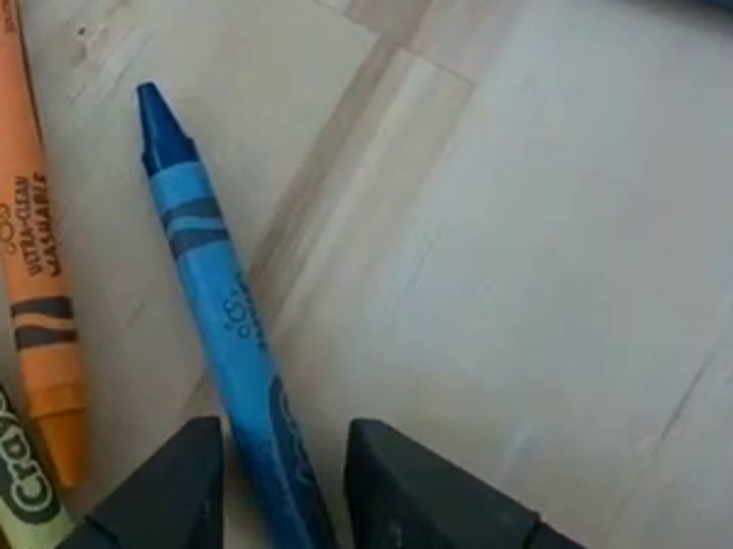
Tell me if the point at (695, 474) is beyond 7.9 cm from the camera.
yes

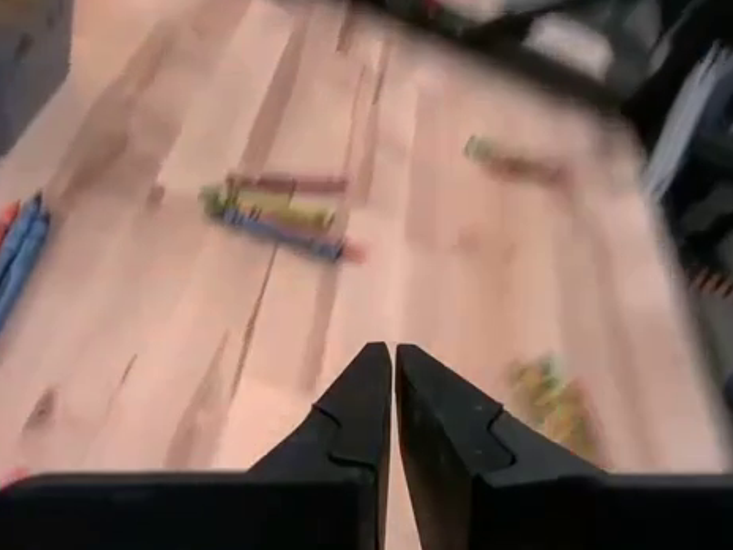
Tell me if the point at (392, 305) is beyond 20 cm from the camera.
yes

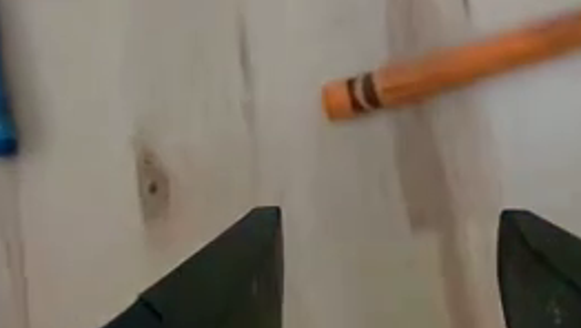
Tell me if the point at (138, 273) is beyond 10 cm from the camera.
yes

